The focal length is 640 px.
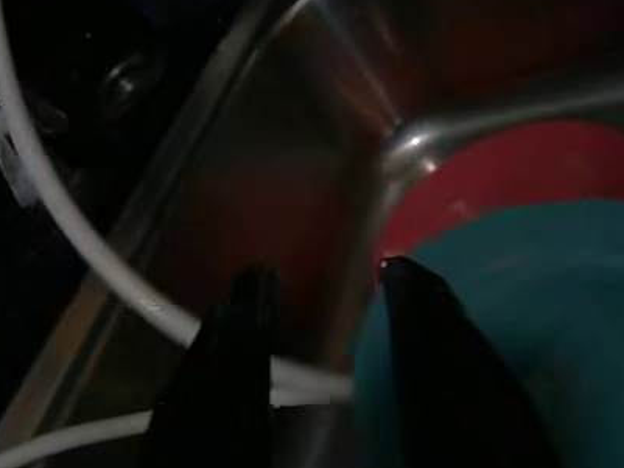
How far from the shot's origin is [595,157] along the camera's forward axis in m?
0.444

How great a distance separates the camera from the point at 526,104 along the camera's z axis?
19.74 inches

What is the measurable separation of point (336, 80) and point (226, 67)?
9.1 cm

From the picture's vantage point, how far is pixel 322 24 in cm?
48.2

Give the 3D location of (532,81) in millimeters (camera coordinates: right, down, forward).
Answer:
(172, -119, 492)

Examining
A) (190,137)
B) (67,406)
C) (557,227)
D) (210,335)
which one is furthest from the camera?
(190,137)

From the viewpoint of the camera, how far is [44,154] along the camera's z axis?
0.273 meters

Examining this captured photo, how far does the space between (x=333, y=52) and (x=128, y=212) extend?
207 mm

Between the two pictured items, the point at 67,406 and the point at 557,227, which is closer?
the point at 557,227

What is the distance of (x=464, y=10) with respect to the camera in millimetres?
460

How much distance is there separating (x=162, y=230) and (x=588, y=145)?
300 mm

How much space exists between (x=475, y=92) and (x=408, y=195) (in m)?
0.099

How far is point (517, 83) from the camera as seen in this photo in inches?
19.60

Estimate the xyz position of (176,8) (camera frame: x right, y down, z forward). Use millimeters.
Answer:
(-112, -187, 510)

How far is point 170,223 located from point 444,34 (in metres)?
0.254

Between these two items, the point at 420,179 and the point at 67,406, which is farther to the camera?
the point at 420,179

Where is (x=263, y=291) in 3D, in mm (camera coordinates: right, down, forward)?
(-8, 9, 100)

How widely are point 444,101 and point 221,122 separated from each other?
0.194 m

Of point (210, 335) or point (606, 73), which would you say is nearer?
point (210, 335)

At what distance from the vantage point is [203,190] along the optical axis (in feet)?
1.373

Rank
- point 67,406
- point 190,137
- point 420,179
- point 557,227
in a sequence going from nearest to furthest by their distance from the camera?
point 557,227
point 67,406
point 190,137
point 420,179

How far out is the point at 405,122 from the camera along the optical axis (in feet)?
1.761

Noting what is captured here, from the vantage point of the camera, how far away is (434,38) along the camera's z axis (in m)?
0.483
